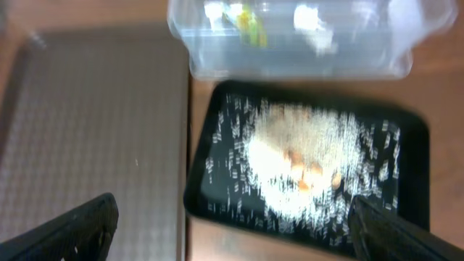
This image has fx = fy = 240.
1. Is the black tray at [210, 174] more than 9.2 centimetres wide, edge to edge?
Yes.
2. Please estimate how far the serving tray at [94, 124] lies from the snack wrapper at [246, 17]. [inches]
11.5 inches.
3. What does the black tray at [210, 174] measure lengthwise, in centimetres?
28.3 centimetres.
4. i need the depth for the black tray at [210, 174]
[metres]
0.321 metres.
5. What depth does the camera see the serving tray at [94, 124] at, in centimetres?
35.7 centimetres.
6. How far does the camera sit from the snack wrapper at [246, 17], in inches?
15.0 inches.
